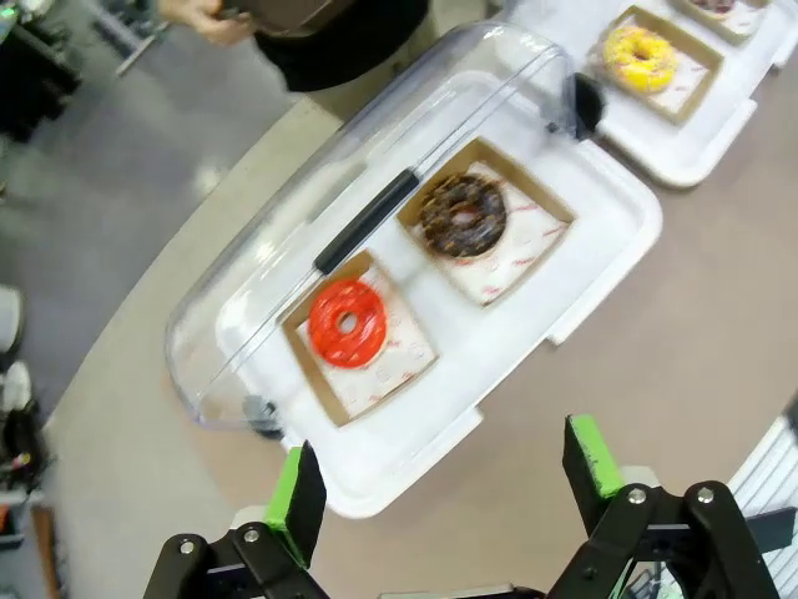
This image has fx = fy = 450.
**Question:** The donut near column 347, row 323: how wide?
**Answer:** 0.083 metres

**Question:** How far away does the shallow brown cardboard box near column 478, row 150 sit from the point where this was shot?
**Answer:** 0.470 metres

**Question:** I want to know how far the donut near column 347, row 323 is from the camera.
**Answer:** 0.472 metres

